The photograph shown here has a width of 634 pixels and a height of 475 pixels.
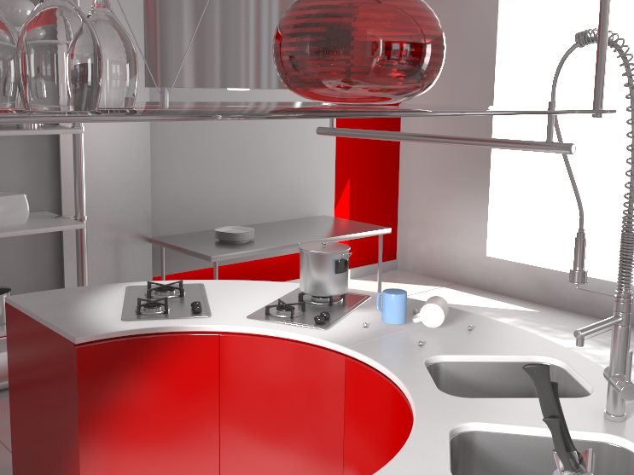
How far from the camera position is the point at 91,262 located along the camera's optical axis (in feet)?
15.3

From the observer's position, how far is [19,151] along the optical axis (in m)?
4.33

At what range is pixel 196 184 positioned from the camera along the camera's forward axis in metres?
5.18

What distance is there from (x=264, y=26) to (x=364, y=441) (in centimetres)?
129

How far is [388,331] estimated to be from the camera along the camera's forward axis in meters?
2.47

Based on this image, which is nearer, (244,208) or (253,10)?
(253,10)

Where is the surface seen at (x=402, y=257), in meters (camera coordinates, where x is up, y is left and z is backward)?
(-0.18, -0.80, -7.10)

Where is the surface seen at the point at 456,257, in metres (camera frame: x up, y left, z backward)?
(-0.18, -1.21, -6.63)

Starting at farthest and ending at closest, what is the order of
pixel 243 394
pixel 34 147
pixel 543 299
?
pixel 543 299 → pixel 34 147 → pixel 243 394

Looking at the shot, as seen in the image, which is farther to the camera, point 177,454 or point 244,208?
point 244,208

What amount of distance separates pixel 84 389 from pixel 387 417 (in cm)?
96

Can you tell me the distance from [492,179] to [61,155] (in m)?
3.51

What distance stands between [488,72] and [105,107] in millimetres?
5868

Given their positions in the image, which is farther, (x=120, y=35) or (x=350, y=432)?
(x=350, y=432)

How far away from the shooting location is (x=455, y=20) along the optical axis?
20.7ft

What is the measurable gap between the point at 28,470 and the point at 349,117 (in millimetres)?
2617

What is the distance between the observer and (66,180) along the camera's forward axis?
14.7ft

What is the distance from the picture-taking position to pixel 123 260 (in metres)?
4.82

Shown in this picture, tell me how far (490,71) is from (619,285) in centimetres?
463

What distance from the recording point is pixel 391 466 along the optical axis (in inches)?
62.7

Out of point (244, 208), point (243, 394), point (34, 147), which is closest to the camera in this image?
point (243, 394)

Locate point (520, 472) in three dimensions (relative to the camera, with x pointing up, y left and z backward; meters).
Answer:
(-0.55, -0.48, -1.81)

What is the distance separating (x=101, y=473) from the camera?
248 cm
